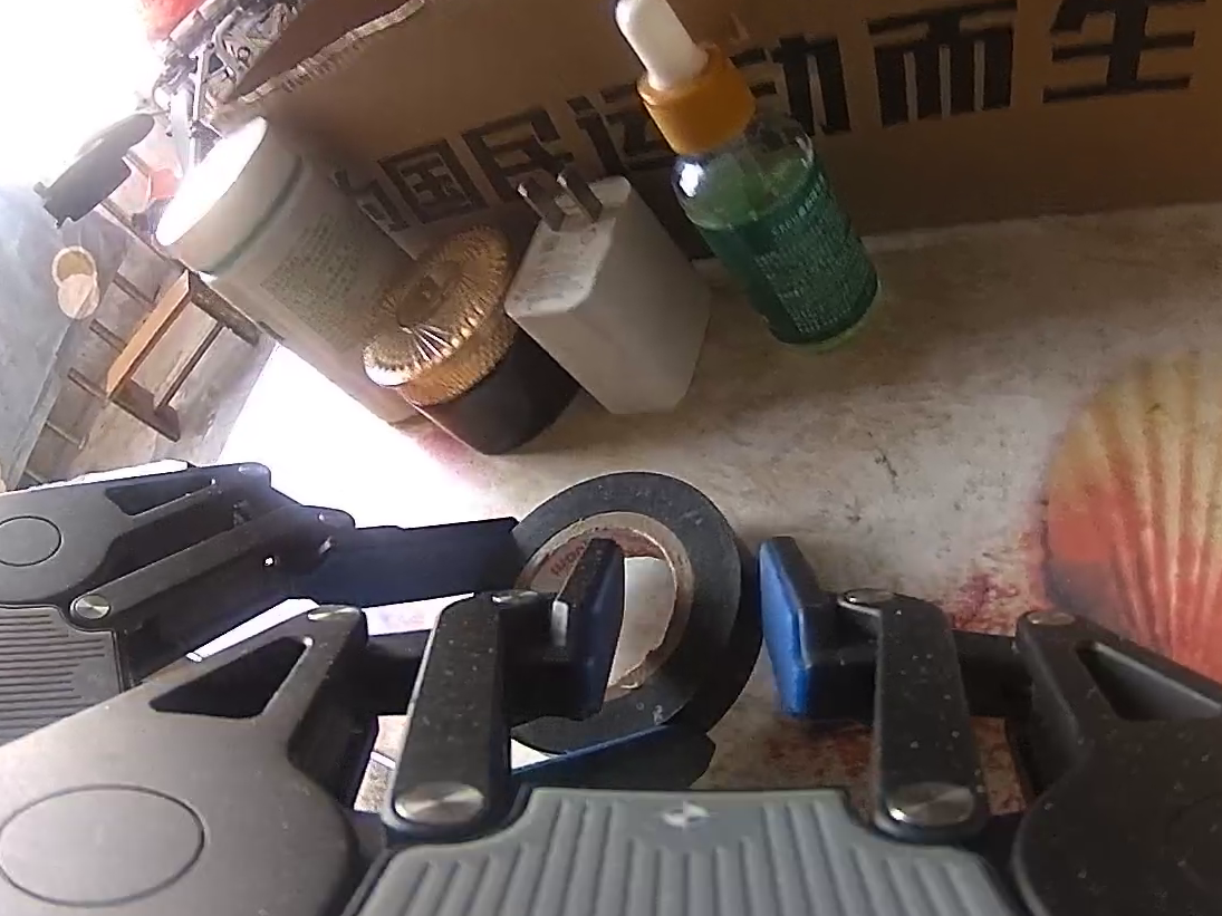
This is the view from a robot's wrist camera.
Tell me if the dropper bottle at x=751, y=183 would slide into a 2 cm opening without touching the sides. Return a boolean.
False
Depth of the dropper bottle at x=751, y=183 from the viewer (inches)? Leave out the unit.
7.1
